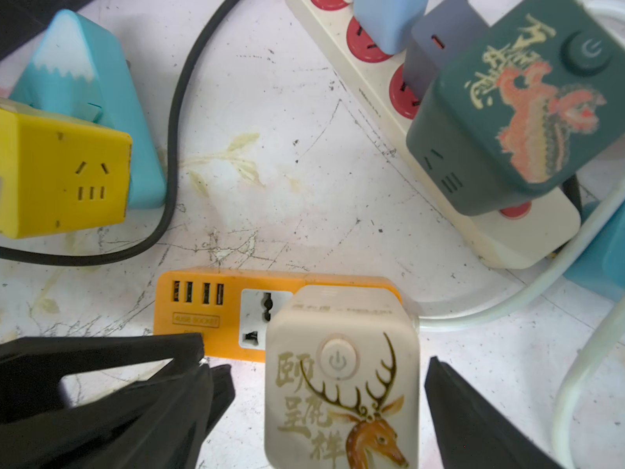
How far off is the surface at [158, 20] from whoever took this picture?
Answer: 231 millimetres
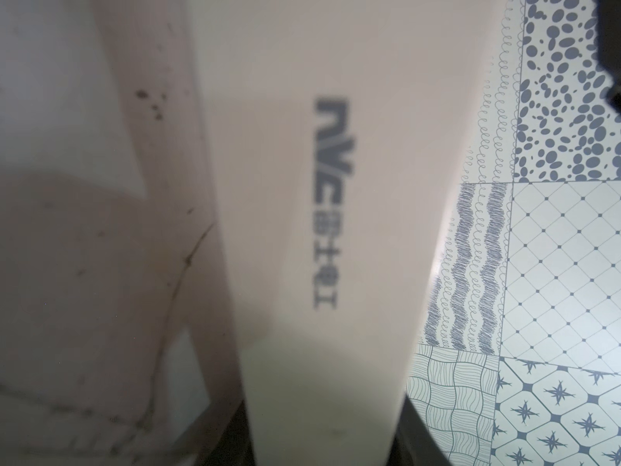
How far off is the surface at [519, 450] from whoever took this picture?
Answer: 587 millimetres
